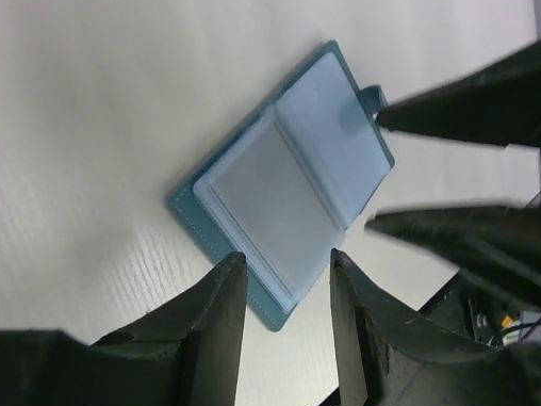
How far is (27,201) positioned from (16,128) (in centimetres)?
2.7

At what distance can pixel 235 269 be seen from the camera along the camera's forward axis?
4.91 inches

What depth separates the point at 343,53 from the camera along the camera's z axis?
0.923 ft

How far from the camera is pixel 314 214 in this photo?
0.256 metres

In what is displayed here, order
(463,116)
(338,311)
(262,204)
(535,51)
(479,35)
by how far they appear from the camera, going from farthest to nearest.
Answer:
1. (479,35)
2. (262,204)
3. (463,116)
4. (535,51)
5. (338,311)

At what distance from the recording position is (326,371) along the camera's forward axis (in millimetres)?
270

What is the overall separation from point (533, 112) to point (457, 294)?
267mm

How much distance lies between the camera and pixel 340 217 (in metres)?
0.276

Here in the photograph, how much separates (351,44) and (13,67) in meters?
0.210

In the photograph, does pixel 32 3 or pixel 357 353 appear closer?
pixel 357 353

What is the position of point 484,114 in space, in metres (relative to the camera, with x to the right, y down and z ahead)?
(0.089, -0.037, 0.171)

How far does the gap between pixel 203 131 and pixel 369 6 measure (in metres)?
0.177

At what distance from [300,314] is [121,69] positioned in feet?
0.551

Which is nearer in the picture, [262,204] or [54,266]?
[54,266]

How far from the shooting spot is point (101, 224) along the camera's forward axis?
0.176 meters

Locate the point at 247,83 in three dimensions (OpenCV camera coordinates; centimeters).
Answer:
(-1.2, -6.4, 22.6)

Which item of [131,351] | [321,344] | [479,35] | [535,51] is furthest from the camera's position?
[479,35]

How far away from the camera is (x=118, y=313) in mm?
180

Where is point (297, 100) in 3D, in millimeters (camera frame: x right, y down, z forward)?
(16, -59, 241)

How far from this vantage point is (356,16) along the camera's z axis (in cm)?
29.0

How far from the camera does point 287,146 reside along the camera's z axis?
23.5 centimetres

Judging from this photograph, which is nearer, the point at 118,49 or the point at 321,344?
the point at 118,49

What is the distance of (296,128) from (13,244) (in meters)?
0.150
